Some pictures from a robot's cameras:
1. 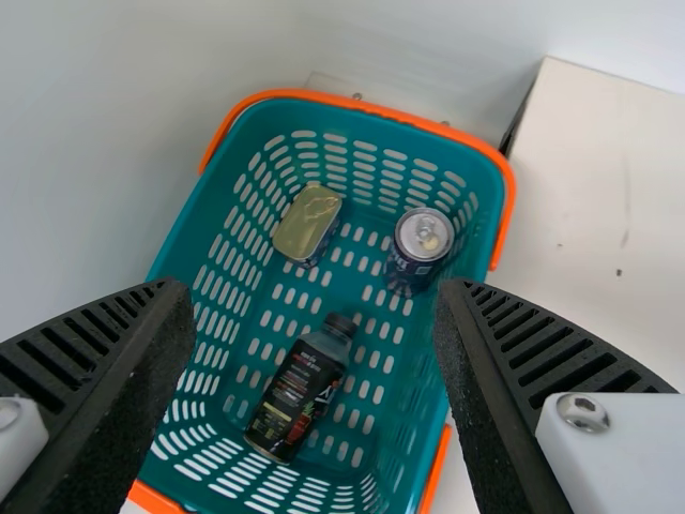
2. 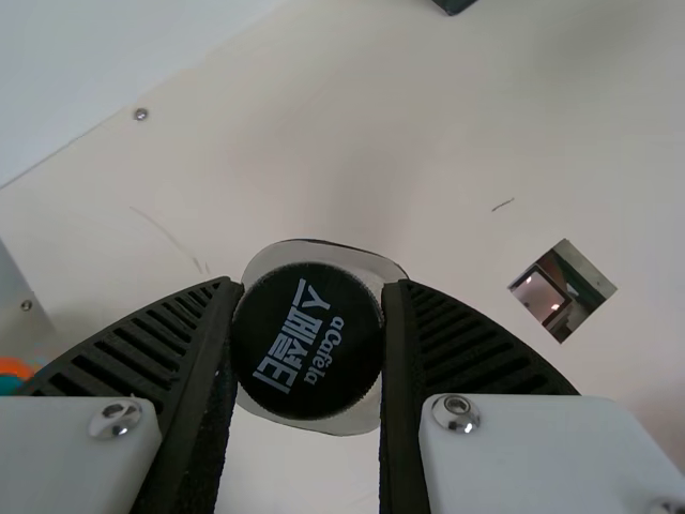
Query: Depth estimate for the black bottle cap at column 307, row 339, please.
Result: ~10.3 centimetres
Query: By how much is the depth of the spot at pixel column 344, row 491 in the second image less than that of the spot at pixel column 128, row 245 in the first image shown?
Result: 13.7 centimetres
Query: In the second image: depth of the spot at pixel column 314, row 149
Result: ~39.5 centimetres
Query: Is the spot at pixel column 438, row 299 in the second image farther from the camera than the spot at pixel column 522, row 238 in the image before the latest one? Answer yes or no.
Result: no
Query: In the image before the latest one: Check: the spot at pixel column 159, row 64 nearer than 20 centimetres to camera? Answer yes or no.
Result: no
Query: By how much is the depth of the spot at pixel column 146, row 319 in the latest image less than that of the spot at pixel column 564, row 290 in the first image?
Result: 28.6 centimetres
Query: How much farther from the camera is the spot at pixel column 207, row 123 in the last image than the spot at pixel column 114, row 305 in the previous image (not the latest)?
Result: 30.7 centimetres
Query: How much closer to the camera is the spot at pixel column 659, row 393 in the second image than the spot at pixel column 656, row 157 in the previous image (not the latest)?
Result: 10.2 centimetres
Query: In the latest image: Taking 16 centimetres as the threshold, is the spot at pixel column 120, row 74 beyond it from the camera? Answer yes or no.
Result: yes
